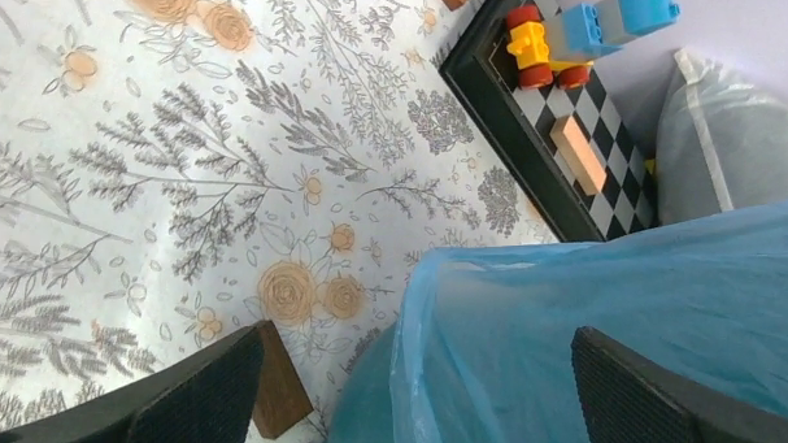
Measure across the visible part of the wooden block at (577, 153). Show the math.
True size ≈ 7.8 cm
Opposite edges: (558, 119), (599, 190)
Size in pixels = sqrt((599 - 558)^2 + (190 - 119)^2) = 82 px
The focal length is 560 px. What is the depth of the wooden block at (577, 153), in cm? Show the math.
Depth = focal length * true size / size in pixels = 560 * 7.8 / 82 = 53.3 cm
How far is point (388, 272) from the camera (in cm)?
39.3
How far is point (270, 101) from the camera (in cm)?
34.1
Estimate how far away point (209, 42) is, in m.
0.316
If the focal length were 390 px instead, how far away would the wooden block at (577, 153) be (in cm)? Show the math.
Depth = focal length * true size / size in pixels = 390 * 7.8 / 82 = 37.1 cm
